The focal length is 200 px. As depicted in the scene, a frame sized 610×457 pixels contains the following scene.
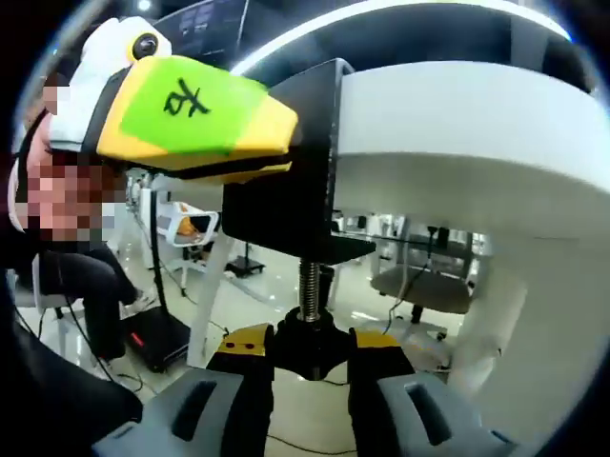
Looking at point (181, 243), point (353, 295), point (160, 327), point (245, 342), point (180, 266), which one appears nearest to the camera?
point (245, 342)

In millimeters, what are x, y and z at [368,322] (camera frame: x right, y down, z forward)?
(367, 622, 1208)

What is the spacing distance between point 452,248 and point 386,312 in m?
0.69

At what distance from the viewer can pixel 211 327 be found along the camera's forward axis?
924 millimetres

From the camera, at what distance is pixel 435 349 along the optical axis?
2.750 ft

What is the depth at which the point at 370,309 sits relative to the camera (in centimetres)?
139.5

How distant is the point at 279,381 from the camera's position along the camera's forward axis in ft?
2.13

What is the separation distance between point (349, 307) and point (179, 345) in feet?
3.85

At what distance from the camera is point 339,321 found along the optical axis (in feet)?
3.97

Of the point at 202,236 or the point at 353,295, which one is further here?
the point at 353,295

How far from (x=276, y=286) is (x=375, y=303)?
0.84m

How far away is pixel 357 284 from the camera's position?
6.298 feet

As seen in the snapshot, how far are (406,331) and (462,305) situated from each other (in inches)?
19.79

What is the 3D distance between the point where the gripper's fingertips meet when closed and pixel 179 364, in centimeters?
90.4

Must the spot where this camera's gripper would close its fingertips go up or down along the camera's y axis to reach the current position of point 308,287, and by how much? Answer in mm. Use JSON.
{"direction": "up", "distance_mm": 31}

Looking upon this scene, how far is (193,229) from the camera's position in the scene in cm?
126.3

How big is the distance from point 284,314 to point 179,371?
0.78m

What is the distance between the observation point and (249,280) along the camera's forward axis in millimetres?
1704

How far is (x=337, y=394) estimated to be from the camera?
0.60 m

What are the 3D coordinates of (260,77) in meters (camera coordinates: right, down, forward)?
(-0.923, -2.664, 2.711)

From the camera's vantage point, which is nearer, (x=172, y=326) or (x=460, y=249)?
(x=172, y=326)

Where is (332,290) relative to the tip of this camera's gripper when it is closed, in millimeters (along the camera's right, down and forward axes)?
(124, 387, 1267)

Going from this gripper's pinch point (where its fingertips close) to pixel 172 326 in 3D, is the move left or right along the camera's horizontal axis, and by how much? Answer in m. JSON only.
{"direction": "left", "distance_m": 0.708}

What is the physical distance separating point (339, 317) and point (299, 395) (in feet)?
2.34

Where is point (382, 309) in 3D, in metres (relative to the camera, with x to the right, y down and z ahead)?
(0.531, 0.619, 1.394)

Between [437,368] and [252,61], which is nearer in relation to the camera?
[437,368]

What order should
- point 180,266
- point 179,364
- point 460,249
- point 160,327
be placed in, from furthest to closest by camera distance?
point 180,266
point 460,249
point 160,327
point 179,364
